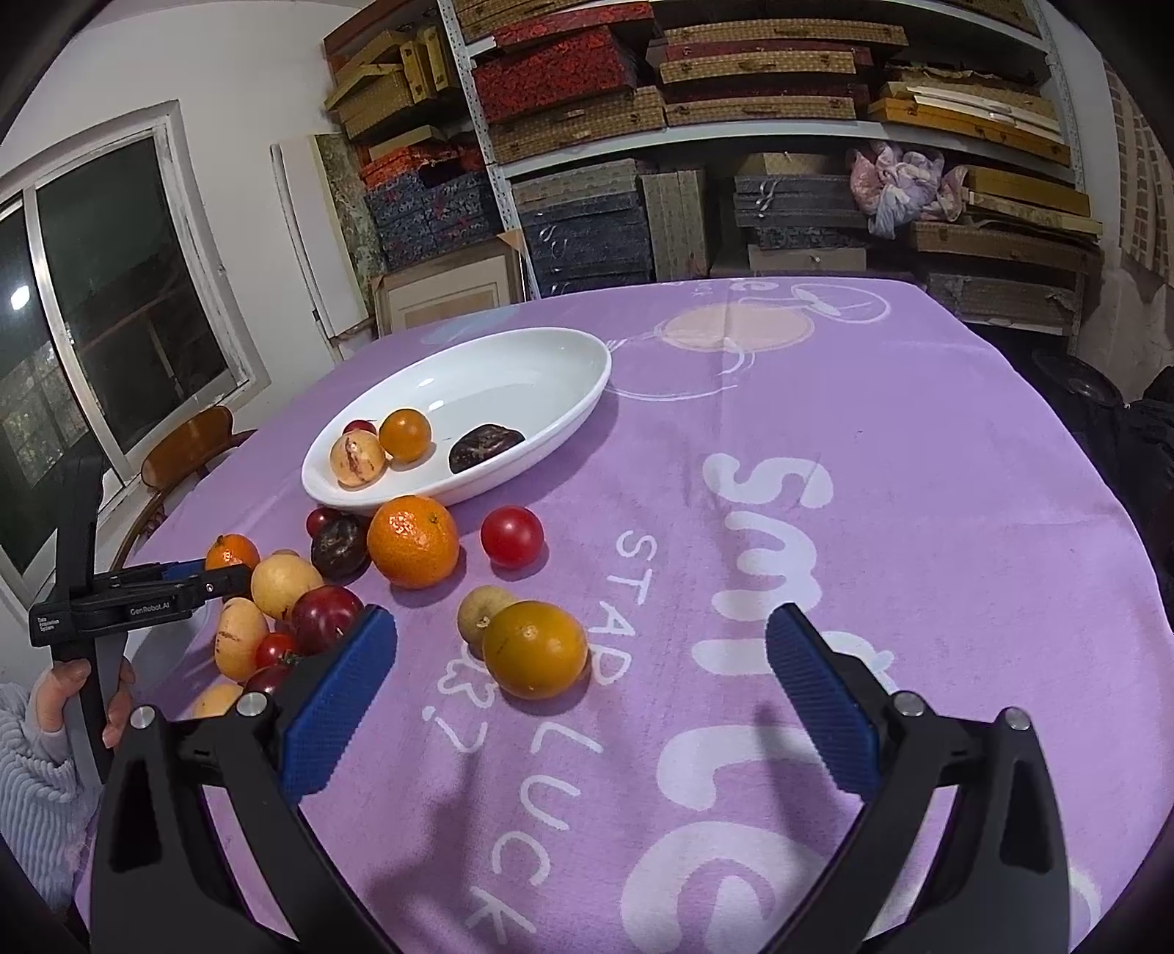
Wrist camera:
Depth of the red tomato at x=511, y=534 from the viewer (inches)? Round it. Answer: 8 in
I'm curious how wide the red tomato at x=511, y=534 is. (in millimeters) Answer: 30 mm
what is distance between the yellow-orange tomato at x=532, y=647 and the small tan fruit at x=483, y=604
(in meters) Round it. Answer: 0.04 m
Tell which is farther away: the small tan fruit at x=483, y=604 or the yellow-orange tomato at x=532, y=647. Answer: The small tan fruit
